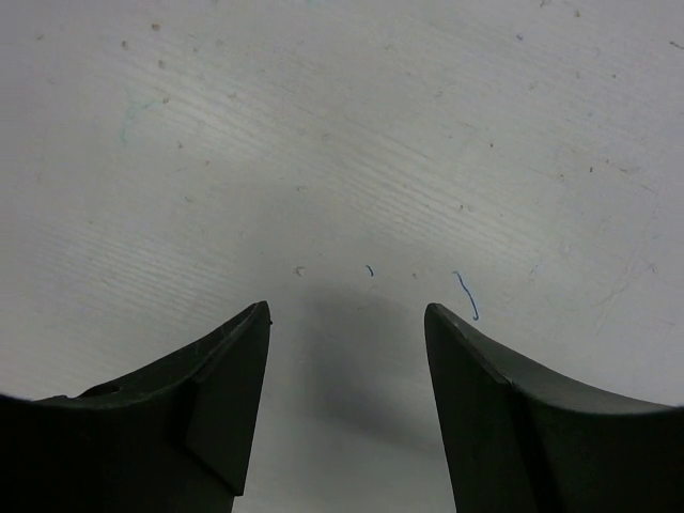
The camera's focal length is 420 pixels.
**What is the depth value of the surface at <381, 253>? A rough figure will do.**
Around 186 millimeters.

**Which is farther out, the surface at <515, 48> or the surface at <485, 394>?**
The surface at <515, 48>.

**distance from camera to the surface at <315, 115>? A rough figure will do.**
Around 183 millimeters.

